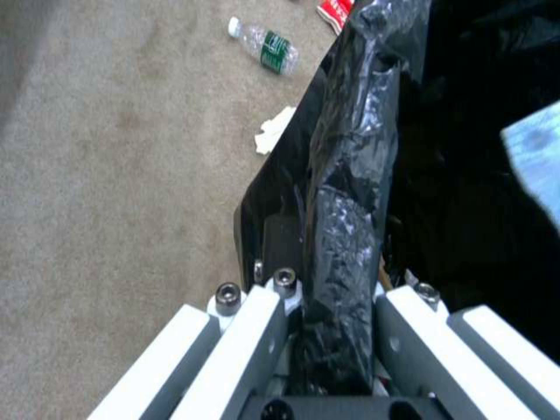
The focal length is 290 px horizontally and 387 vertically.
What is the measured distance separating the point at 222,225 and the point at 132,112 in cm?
24.9

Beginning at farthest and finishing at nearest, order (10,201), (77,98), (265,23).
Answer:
(265,23) → (77,98) → (10,201)

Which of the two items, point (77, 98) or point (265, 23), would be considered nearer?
point (77, 98)

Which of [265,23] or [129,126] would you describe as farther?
[265,23]

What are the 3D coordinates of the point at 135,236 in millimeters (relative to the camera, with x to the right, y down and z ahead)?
(-253, 38, 494)

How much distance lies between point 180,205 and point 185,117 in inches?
5.95

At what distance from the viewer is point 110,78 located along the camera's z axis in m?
0.576

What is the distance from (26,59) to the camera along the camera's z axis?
53.9 centimetres

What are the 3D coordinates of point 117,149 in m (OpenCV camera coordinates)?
(-0.307, -0.081, 0.534)

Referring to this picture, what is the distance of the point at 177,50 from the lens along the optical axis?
2.109 feet

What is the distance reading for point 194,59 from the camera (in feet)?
2.125

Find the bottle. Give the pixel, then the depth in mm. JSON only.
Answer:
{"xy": [265, 46], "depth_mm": 657}

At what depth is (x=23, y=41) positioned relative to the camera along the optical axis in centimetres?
54.8

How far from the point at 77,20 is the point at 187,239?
43.2cm

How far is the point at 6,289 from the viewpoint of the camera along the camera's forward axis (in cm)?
42.0

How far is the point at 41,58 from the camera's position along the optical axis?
1.799 feet

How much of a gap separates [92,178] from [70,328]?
193 mm

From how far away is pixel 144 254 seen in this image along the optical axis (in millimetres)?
488
